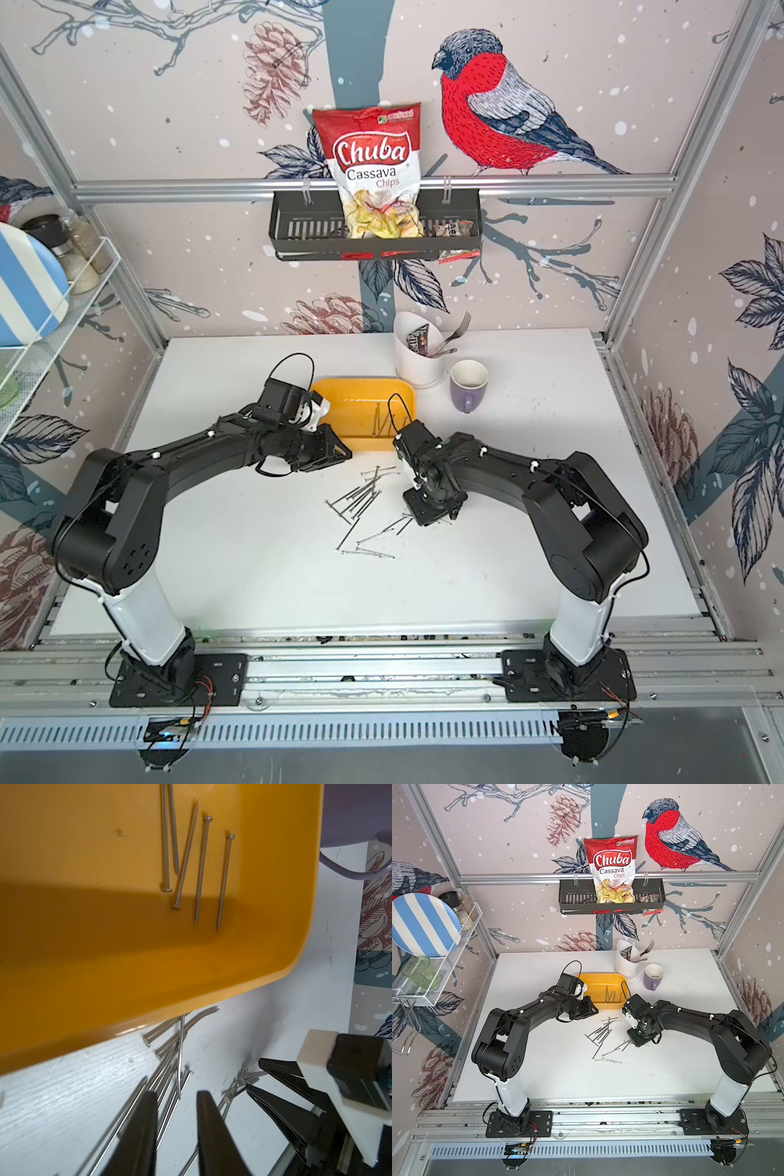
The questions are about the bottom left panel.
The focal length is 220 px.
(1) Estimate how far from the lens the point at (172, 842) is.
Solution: 146 mm.
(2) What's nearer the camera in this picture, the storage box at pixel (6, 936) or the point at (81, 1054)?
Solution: The storage box at pixel (6, 936).
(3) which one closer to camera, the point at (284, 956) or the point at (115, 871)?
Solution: The point at (115, 871).
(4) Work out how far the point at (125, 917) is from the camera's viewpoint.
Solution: 131 mm.
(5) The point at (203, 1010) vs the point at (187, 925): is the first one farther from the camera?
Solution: Yes.
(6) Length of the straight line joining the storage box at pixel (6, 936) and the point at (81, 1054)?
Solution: 70 mm.
